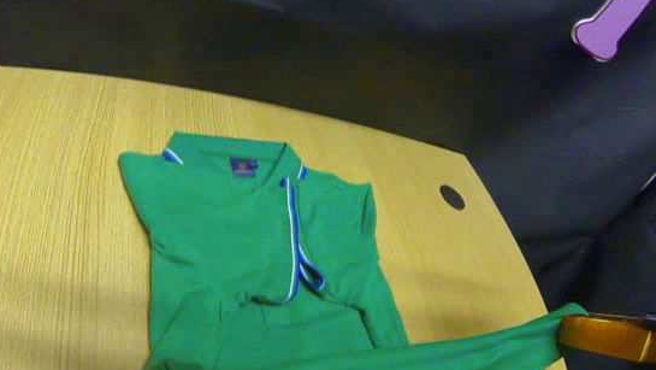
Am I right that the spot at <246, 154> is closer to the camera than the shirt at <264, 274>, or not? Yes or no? No.
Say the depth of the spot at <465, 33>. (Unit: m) Close to 0.379 metres.
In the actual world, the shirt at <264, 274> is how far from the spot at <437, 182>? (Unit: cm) Roughly 29.6 centimetres.
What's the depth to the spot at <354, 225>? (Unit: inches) The camera is 13.9 inches from the spot at <354, 225>.
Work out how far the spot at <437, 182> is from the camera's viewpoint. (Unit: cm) About 48.4 centimetres from the camera.
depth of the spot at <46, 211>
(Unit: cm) The spot at <46, 211> sits about 21.6 centimetres away.
